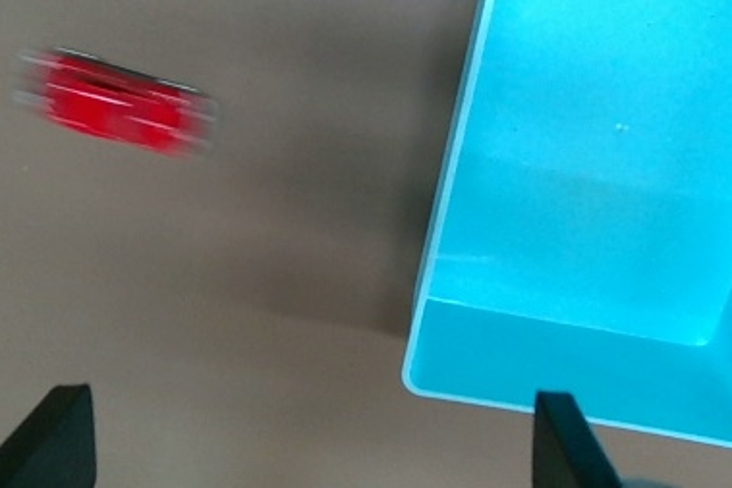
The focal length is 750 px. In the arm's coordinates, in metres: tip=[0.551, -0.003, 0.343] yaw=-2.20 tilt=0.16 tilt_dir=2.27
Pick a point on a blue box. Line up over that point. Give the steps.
Blue box: pixel (709, 56)
Spot straight below the gripper: (367, 89)
Offset right in the image: about 0.223 m
Offset up in the image: about 0.022 m
Image right, in the arm's axes = (cos(yaw), sin(yaw)) = (cos(-2.20), sin(-2.20)) = (-0.589, -0.808)
Image up, in the arm's axes = (-sin(yaw), cos(yaw)) = (0.808, -0.589)
Move = offset right * image right + offset up * image up = 0.223 * (-0.589, -0.808) + 0.022 * (0.808, -0.589) = (-0.114, -0.193) m
Goal = tip + move = (0.551, -0.003) + (-0.114, -0.193) = (0.437, -0.196) m
Distance to move = sqrt((-0.114)^2 + (-0.193)^2) = 0.224 m
Lined up already (within 0.02 m)? 0.224 >= 0.02, so no
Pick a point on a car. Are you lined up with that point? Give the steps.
Car: pixel (87, 95)
Spot straight below the gripper: (367, 89)
Offset right in the image: about -0.188 m
Offset up in the image: about -0.003 m
Image right, in the arm's axes = (cos(yaw), sin(yaw)) = (cos(-2.20), sin(-2.20)) = (-0.589, -0.808)
Image up, in the arm's axes = (-sin(yaw), cos(yaw)) = (0.808, -0.589)
Move = offset right * image right + offset up * image up = -0.188 * (-0.589, -0.808) + (-0.003) * (0.808, -0.589) = (0.108, 0.154) m
Goal = tip + move = (0.551, -0.003) + (0.108, 0.154) = (0.659, 0.151) m
Distance to move = sqrt(0.108^2 + 0.154^2) = 0.188 m
Lined up (within 0.02 m)? 0.188 >= 0.02, so no
